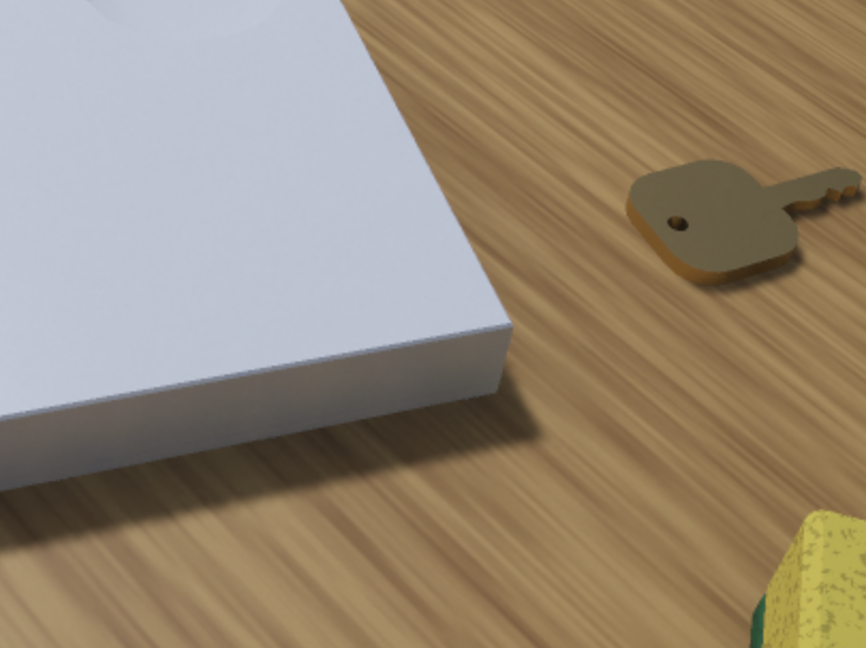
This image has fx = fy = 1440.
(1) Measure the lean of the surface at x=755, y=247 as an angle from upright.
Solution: 90 degrees
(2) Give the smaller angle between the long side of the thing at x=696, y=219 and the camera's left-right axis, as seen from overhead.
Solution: 28 degrees
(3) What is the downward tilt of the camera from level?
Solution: 46 degrees
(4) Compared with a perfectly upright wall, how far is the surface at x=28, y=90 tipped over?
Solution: 90 degrees
